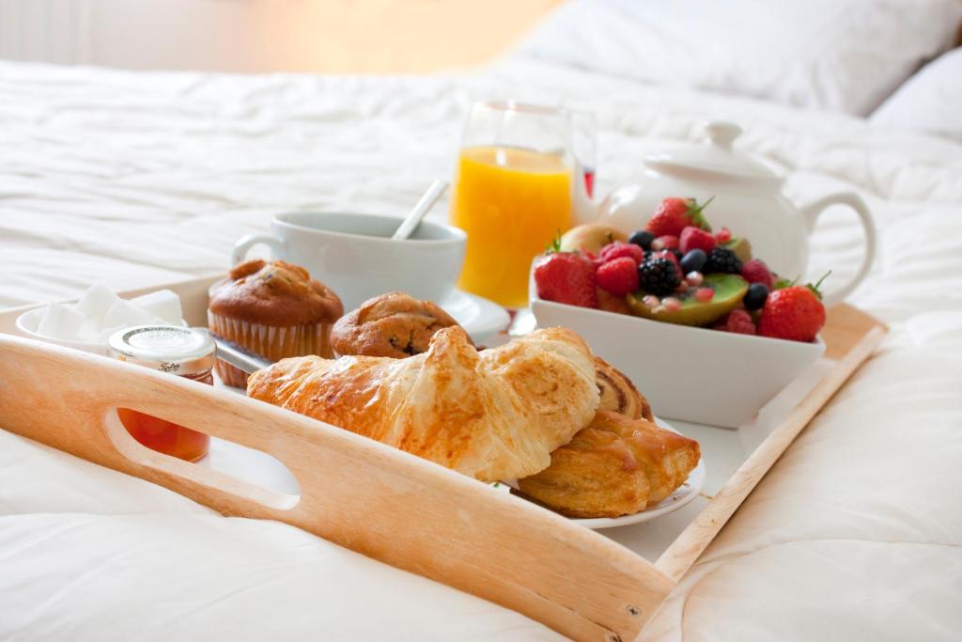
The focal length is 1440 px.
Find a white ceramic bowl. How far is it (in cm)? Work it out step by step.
Location: (687, 362)
Endpoints: (531, 310), (785, 385)
Size in pixels = sqrt((785 - 531)^2 + (385 - 310)^2) = 265 px
True size ≈ 12.4 cm
Distance from the camera = focal length * true size / size in pixels = 1440 * 12.4 / 265 = 67.4 cm
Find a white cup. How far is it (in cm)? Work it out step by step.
Location: (364, 254)
Endpoints: (240, 239), (459, 268)
Size in pixels = sqrt((459 - 240)^2 + (268 - 239)^2) = 221 px
True size ≈ 11.0 cm
Distance from the camera = focal length * true size / size in pixels = 1440 * 11.0 / 221 = 71.7 cm
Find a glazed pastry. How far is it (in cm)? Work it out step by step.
Location: (452, 399)
Endpoints: (247, 394), (597, 402)
Size in pixels = sqrt((597 - 247)^2 + (402 - 394)^2) = 350 px
True size ≈ 13.3 cm
Distance from the camera = focal length * true size / size in pixels = 1440 * 13.3 / 350 = 54.7 cm
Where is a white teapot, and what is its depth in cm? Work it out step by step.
Location: (736, 202)
Endpoints: (645, 173), (875, 248)
Size in pixels = sqrt((875 - 645)^2 + (248 - 173)^2) = 242 px
True size ≈ 13.7 cm
Distance from the camera = focal length * true size / size in pixels = 1440 * 13.7 / 242 = 81.5 cm
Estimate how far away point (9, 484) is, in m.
0.525
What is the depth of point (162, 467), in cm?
54.3
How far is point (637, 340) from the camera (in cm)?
67.9
